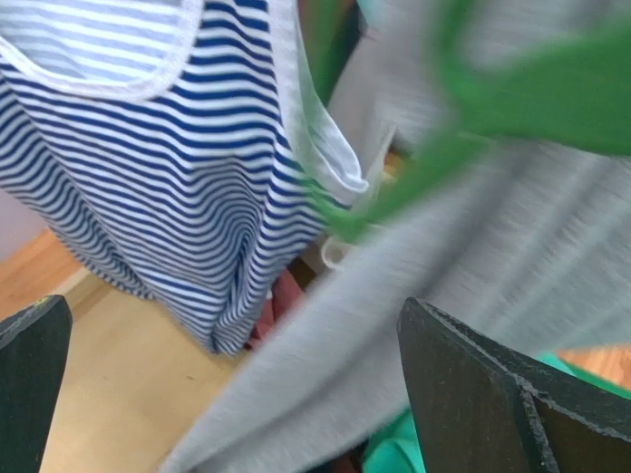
Input: The surface at (332,81) is it farther from camera than the surface at (70,406)?
Output: no
Input: The surface at (398,459) is it farther from camera than the surface at (44,328)?
Output: yes
Input: The surface at (231,236) is it farther from camera than the surface at (468,346)?
Output: yes
Input: How far off is the surface at (332,81) from the surface at (44,328)? Report lengths in metres.
Output: Roughly 0.300 meters.
Input: how about the surface at (140,310), is it farther than 2 meters from the camera
Output: no
Input: Give the 3D distance separating the surface at (398,459) and the surface at (140,310). Report lengths in metres.
Output: About 0.346 meters, straight-line.
